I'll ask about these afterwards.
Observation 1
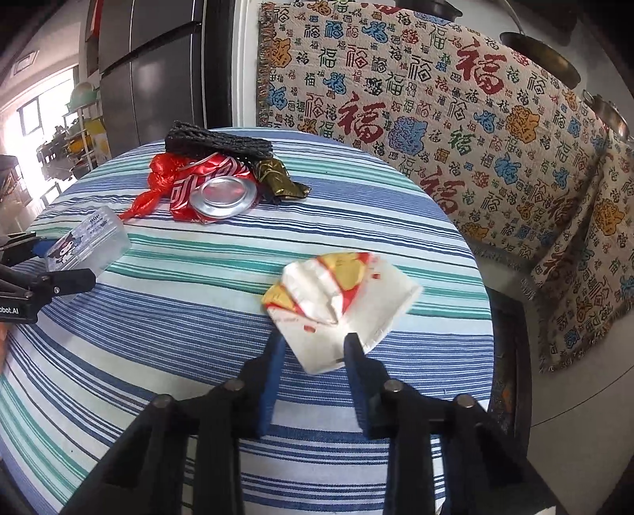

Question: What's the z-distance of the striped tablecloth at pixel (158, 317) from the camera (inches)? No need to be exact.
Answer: 5

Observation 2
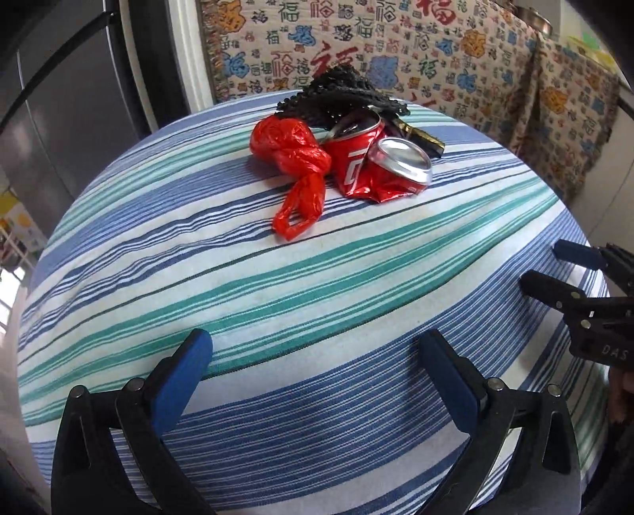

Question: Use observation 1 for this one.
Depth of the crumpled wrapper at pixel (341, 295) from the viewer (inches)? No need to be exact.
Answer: 6

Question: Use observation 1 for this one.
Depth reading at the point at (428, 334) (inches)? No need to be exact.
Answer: 6

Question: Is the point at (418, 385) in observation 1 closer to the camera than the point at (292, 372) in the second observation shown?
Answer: Nope.

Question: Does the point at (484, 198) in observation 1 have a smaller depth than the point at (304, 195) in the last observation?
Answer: Nope.

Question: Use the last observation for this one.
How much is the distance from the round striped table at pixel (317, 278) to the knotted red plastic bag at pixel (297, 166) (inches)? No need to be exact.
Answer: 3

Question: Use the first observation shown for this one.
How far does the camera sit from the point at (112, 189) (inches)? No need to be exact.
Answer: 10

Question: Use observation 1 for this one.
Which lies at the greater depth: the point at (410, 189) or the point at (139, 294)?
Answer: point at (410, 189)

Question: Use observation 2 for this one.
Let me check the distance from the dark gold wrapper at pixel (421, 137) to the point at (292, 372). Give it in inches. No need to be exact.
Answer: 9

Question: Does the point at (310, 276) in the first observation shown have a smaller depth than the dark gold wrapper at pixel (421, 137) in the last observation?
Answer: Yep.

